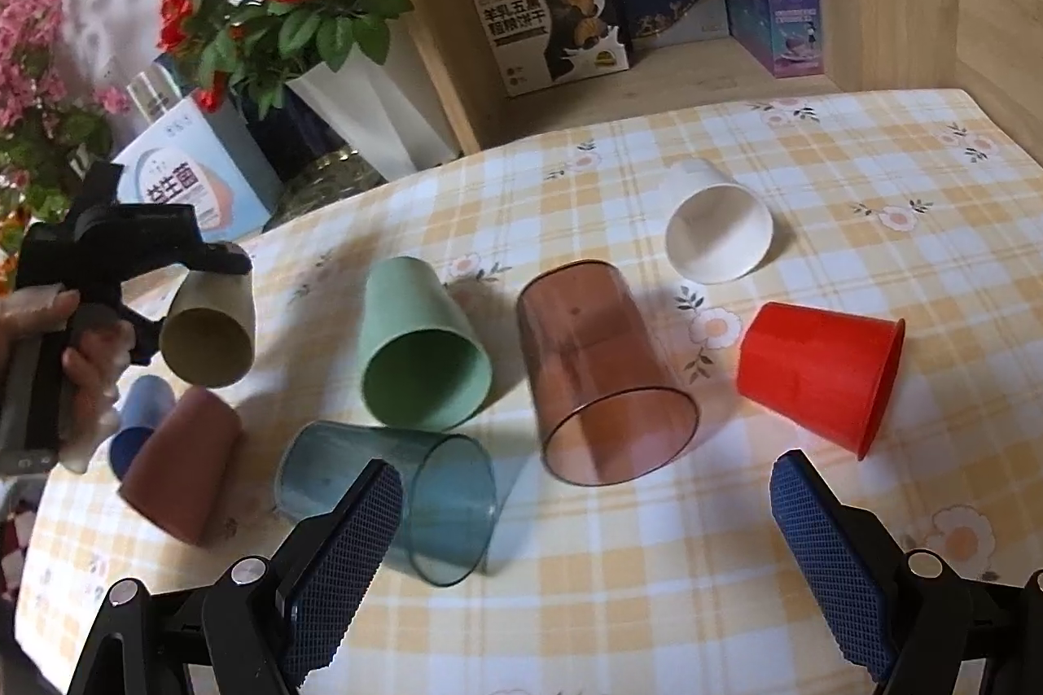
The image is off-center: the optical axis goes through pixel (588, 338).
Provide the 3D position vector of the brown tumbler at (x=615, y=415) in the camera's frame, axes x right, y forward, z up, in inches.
(0.5, 8.4, -1.4)

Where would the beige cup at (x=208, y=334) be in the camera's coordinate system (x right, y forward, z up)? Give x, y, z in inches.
(-10.0, 10.8, 0.0)

